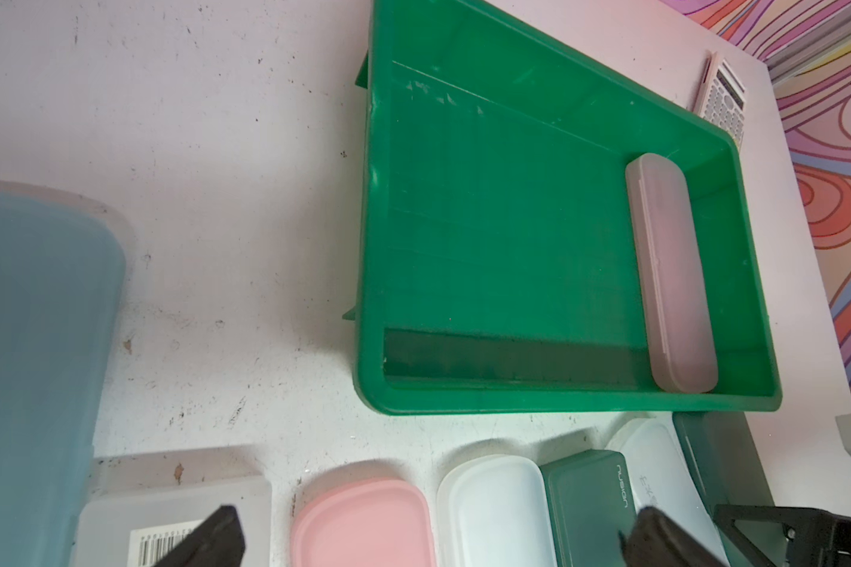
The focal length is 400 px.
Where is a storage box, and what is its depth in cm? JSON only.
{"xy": [541, 402], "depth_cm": 22.3}
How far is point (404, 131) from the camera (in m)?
0.287
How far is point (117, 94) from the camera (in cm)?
21.1
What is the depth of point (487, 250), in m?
0.300
